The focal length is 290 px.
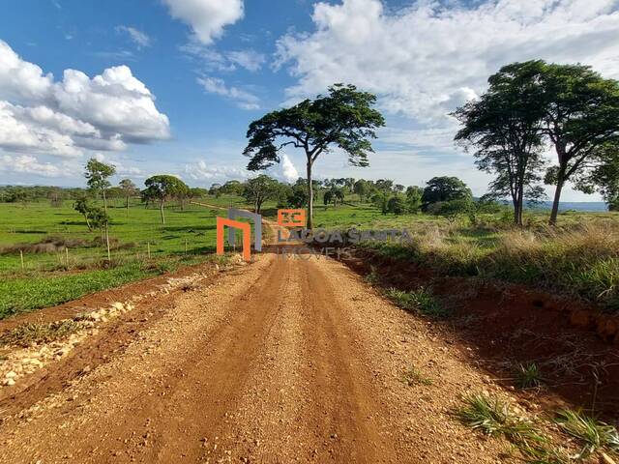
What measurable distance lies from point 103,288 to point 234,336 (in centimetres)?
637

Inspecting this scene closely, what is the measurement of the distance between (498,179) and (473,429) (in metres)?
24.1

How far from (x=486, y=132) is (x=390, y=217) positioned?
88.8 ft

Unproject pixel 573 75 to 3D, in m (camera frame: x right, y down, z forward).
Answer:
(15.50, -9.19, 16.94)

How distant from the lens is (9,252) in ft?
74.8

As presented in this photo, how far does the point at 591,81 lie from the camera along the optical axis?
53.6 ft

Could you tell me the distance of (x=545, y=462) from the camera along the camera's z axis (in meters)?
2.56

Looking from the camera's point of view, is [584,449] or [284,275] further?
[284,275]

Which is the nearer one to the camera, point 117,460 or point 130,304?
point 117,460

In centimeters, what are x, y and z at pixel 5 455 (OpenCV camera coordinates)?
(-279, 205, 264)

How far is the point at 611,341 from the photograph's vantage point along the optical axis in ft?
13.4

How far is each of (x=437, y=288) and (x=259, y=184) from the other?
137ft

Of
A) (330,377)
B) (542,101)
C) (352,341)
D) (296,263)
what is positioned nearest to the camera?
(330,377)

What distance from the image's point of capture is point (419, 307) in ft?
23.3

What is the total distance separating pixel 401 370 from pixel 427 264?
6.08 meters

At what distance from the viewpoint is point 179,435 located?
2.89 meters

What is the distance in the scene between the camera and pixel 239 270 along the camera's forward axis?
1166 cm

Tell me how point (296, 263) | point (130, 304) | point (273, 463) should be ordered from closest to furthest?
point (273, 463), point (130, 304), point (296, 263)

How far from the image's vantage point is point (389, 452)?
2.71m

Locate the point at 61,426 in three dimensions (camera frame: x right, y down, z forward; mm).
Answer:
(-2579, 2026, 2994)

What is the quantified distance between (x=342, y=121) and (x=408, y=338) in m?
19.1

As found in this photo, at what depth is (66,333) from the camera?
5.22m

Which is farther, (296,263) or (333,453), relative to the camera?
(296,263)
